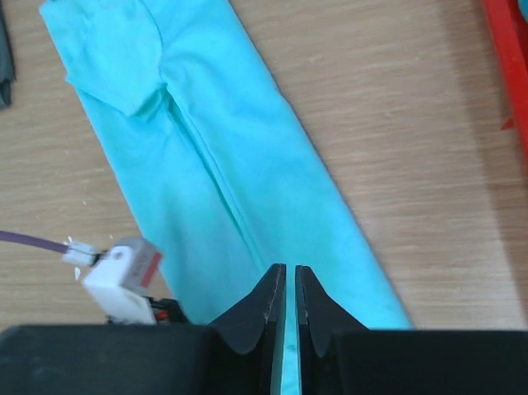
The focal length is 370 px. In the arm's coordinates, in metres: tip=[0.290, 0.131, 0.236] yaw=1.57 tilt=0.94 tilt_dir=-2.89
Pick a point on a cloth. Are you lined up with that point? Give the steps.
Cloth: pixel (227, 187)
Where the gripper would land if lowered straight down: (365, 252)
Gap right in the picture ≈ -0.140 m
Gap up in the picture ≈ 0.066 m
Picture right, in the arm's axes = (cos(yaw), sin(yaw)) = (cos(1.57), sin(1.57)) = (0.001, 1.000)
Picture up, in the arm's axes = (-sin(yaw), cos(yaw)) = (-1.000, 0.001)
Move = gap right * picture right + gap up * picture up = -0.140 * (0.001, 1.000) + 0.066 * (-1.000, 0.001) = (-0.066, -0.140) m
Target = tip + move = (0.290, 0.131) + (-0.066, -0.140) = (0.224, -0.009) m
Distance to move = sqrt((-0.066)^2 + (-0.140)^2) = 0.155 m
Lined up (within 0.02 m)? 0.155 >= 0.02, so no
